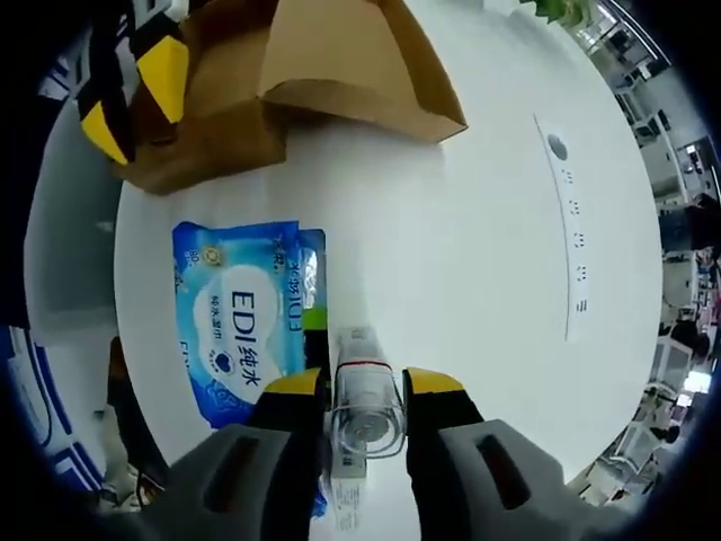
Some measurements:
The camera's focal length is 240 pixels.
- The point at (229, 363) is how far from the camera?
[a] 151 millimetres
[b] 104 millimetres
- [a] 151 millimetres
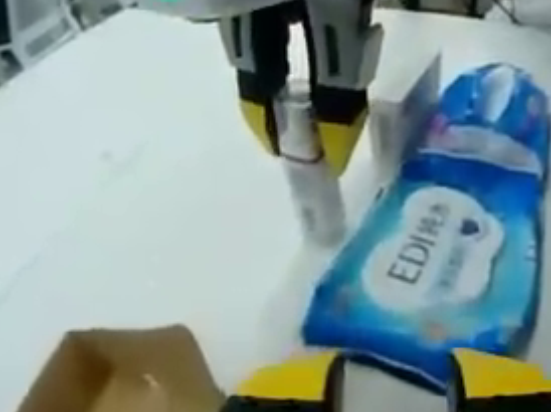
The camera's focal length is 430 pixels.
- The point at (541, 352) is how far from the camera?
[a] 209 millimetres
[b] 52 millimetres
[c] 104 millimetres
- [a] 209 millimetres
